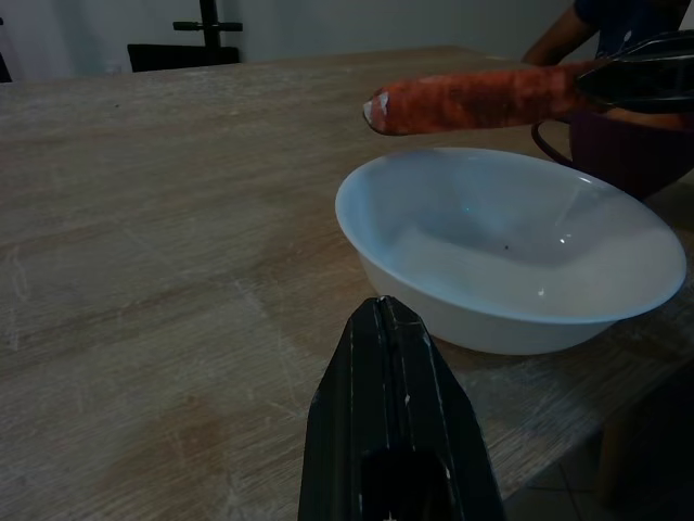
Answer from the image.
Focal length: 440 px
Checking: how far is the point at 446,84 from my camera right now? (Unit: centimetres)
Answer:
22 centimetres
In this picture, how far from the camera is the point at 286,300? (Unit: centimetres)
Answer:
22 centimetres
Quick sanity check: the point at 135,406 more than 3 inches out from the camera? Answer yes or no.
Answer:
Yes
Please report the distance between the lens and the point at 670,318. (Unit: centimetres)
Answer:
23 centimetres
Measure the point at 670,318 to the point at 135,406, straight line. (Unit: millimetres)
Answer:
264 millimetres
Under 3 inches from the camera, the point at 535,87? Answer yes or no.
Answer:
No
